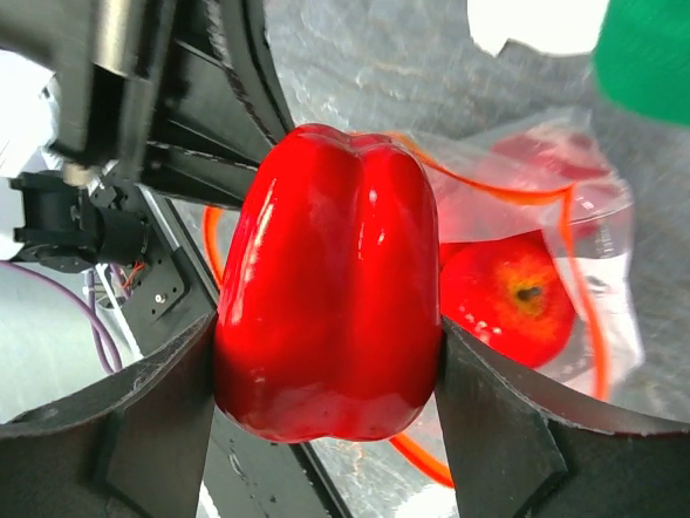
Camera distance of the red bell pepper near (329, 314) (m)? It's about 0.116 meters away.
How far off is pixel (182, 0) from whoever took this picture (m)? 0.136 meters, roughly.
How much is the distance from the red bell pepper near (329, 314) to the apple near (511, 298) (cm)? Approximately 15.7 centimeters.
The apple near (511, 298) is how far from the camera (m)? That's 0.244 meters.
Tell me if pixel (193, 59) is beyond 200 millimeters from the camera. no
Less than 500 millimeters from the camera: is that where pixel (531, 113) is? yes
